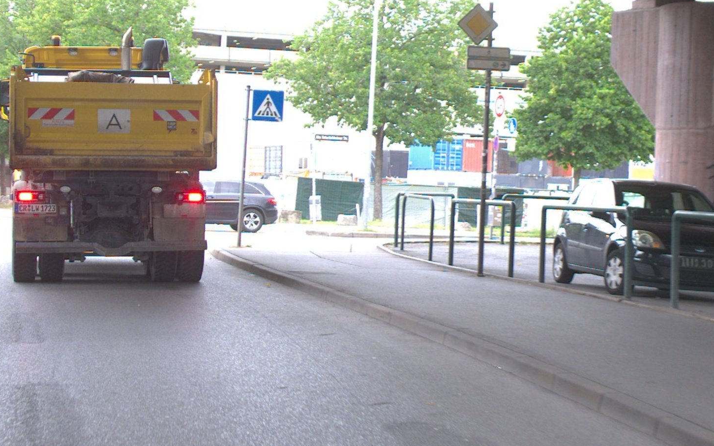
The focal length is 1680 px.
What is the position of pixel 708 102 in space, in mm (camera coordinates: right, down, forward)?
(5735, -1949, 27511)

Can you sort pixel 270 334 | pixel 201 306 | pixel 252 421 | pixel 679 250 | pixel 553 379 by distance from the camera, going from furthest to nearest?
1. pixel 679 250
2. pixel 201 306
3. pixel 270 334
4. pixel 553 379
5. pixel 252 421

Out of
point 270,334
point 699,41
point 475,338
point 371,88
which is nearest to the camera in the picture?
point 475,338

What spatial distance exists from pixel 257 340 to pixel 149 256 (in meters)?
6.95

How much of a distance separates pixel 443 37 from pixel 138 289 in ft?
143

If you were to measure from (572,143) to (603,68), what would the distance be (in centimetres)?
310

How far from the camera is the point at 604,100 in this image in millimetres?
64494

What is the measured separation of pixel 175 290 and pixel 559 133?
153 ft

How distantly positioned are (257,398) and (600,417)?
2251mm

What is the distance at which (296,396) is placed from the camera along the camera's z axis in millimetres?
11367

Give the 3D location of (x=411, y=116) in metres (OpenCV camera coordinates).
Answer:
(2.02, -3.91, 62.34)

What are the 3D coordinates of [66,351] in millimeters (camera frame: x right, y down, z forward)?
(-2411, 1060, 13974)

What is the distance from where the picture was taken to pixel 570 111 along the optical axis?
6540 centimetres

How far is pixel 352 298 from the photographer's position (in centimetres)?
1875

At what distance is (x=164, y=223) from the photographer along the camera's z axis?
21.0 metres

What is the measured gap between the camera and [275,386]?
11.8 m

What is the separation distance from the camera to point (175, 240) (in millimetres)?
21373

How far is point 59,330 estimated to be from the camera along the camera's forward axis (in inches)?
618

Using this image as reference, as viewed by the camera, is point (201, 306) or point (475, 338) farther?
point (201, 306)

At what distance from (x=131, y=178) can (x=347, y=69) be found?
43.4 m

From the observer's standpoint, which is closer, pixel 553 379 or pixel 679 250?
pixel 553 379

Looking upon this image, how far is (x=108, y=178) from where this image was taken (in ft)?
69.0

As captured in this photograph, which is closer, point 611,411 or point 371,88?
point 611,411
